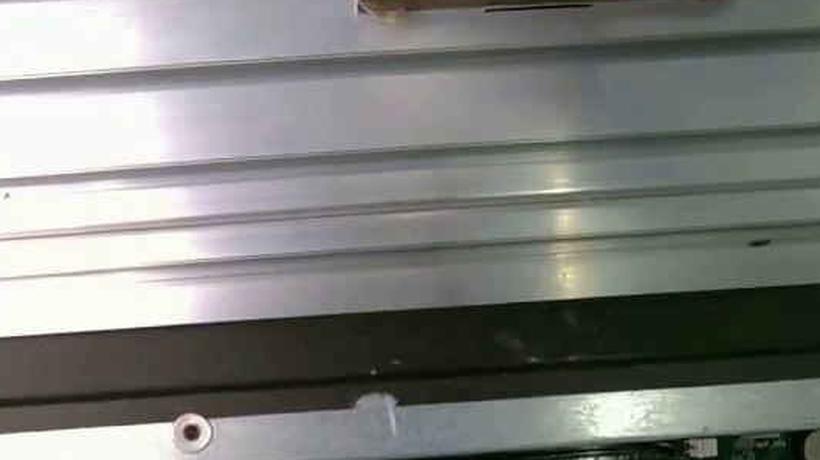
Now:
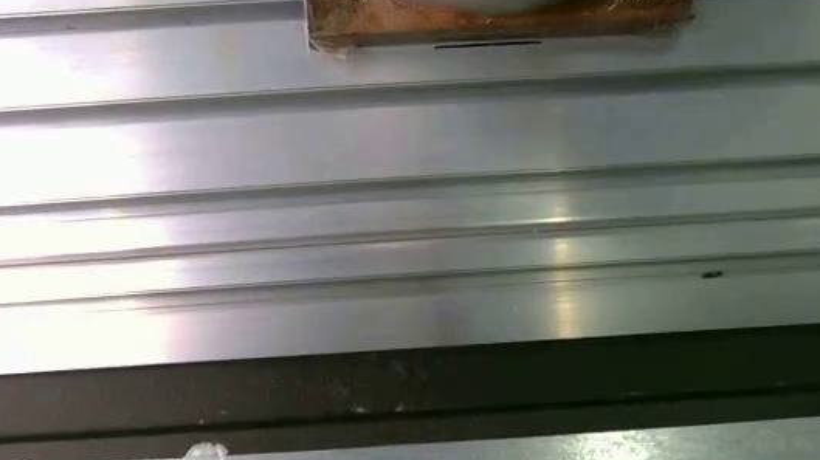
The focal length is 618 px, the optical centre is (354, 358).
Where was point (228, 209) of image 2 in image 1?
[277, 177]
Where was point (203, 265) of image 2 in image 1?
[252, 234]
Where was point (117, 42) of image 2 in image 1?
[161, 5]
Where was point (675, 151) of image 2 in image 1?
[727, 117]
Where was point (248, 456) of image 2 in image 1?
[418, 406]
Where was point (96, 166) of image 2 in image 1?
[142, 133]
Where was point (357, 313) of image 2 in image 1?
[406, 282]
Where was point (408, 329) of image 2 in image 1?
[458, 298]
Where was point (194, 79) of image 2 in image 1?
[240, 44]
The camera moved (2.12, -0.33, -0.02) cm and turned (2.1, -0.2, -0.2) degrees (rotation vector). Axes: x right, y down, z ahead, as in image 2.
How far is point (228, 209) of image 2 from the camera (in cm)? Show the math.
Match in image 1: (277, 177)
Lens distortion: small
Corrected for the turn = (277, 177) rotated by (-2.1, 0.2, 0.2) degrees = (281, 201)
Disparity in x = 281 - 228 = 53 px
Pixels from centre = 281 - 354 = -73 px
Depth = (focal length * move right - pixels from centre * move ahead) / disparity = (618 * 2.12 - (-73) * (-0.02)) / 53 = (1310.16 - 1.46) / 53 = 1308.7 / 53 = 24.7 cm
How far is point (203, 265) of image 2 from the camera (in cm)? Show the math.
Match in image 1: (252, 234)
Lens distortion: small
Corrected for the turn = (252, 234) rotated by (-2.1, 0.2, 0.2) degrees = (255, 257)
Disparity in x = 255 - 203 = 52 px
Pixels from centre = 255 - 354 = -99 px
Depth = (focal length * move right - pixels from centre * move ahead) / disparity = (618 * 2.12 - (-99) * (-0.02)) / 52 = (1310.16 - 1.98) / 52 = 1308.18 / 52 = 25.2 cm
